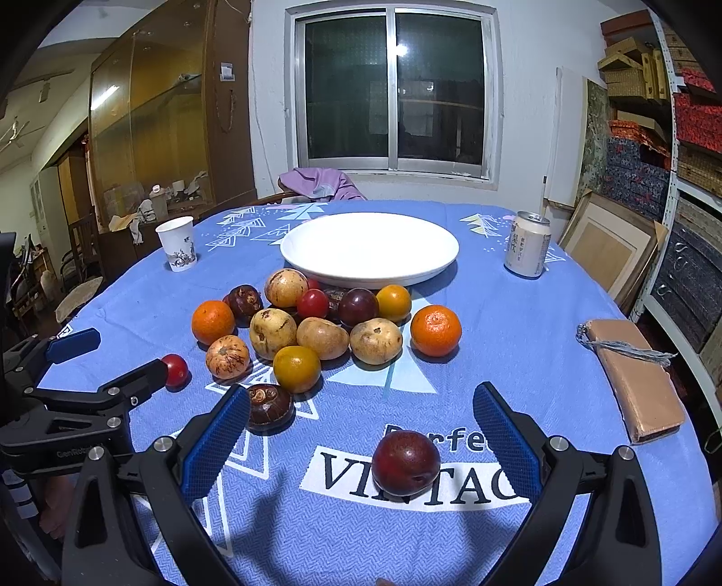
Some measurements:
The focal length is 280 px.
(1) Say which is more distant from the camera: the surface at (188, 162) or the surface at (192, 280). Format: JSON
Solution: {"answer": "surface at (188, 162)"}
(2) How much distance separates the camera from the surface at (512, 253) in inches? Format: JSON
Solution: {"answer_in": 14.5}
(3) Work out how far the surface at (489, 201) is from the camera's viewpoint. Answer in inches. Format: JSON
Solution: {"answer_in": 53.0}
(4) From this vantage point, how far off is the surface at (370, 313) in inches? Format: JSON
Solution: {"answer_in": 10.0}
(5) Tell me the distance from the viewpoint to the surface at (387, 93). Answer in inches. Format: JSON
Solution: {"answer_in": 47.7}
